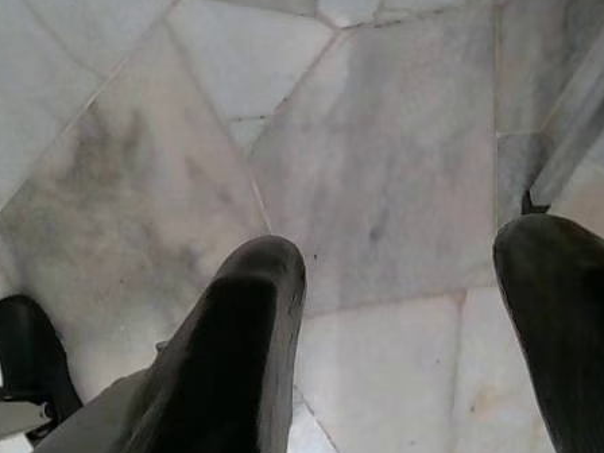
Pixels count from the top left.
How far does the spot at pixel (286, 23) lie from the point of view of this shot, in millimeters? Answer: About 608 millimeters
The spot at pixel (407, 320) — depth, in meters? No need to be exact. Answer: About 0.63 meters
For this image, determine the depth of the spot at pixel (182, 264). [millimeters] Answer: About 631 millimeters
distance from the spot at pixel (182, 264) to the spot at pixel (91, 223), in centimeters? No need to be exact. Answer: About 12 centimeters
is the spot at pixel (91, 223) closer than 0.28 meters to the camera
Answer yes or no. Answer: No
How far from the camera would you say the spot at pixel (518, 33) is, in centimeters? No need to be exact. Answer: About 60 centimeters
